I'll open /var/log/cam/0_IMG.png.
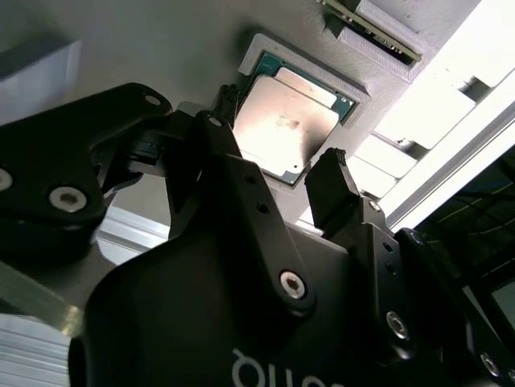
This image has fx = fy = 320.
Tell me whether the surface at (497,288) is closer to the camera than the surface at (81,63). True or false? false
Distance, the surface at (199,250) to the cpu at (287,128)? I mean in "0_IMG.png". 8.7 cm
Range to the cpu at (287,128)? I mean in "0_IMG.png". 14.6 cm
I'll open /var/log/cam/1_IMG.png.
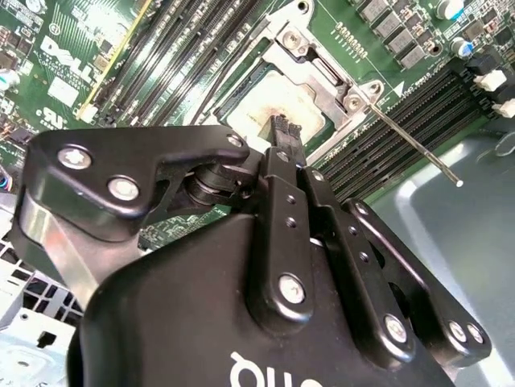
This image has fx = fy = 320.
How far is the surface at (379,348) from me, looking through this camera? 6.8 cm
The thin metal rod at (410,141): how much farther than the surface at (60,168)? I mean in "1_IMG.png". 7.1 cm
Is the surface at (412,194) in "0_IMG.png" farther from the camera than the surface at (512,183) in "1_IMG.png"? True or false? true
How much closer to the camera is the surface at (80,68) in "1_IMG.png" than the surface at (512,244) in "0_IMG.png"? 116.9 cm
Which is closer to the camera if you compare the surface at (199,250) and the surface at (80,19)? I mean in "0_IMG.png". the surface at (199,250)
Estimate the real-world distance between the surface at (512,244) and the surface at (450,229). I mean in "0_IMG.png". 29.2 cm
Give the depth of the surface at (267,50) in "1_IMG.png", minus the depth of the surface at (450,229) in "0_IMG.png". -115.6 cm
